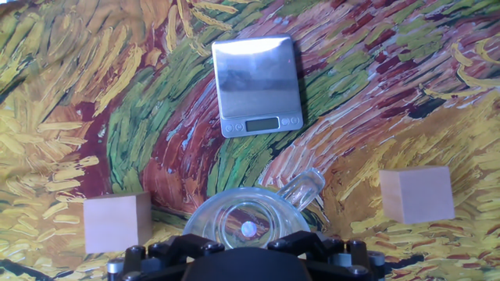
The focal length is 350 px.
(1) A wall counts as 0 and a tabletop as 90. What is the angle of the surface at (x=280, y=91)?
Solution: 89°
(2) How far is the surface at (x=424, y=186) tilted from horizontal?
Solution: 5°
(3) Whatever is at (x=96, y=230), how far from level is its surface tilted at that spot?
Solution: 2°
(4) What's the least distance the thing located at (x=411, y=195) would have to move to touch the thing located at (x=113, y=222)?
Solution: 0.289 m
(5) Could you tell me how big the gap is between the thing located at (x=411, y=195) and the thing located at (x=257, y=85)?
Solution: 0.114 m
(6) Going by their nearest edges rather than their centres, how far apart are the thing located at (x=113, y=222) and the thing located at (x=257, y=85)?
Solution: 0.116 m
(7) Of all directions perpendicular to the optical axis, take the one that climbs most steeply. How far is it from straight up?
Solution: 87°
